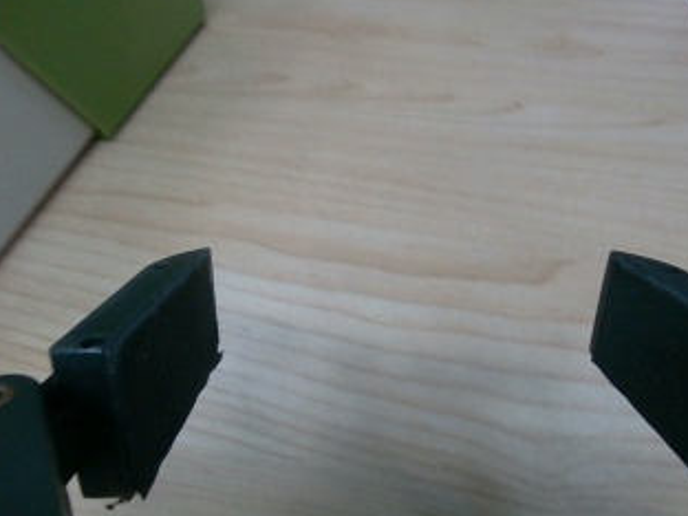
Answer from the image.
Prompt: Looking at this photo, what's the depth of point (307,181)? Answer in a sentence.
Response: Measured from the camera, point (307,181) is 196 millimeters away.

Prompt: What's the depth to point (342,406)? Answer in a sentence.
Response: The distance between the camera and point (342,406) comes out to 136 millimeters.

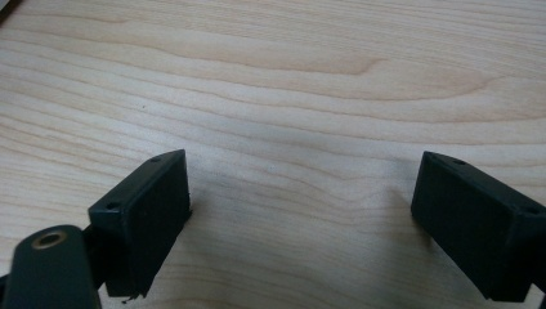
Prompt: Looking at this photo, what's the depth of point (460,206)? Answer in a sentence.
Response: Measured from the camera, point (460,206) is 70 millimeters away.

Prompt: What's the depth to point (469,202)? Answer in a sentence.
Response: The distance between the camera and point (469,202) comes out to 68 millimeters.

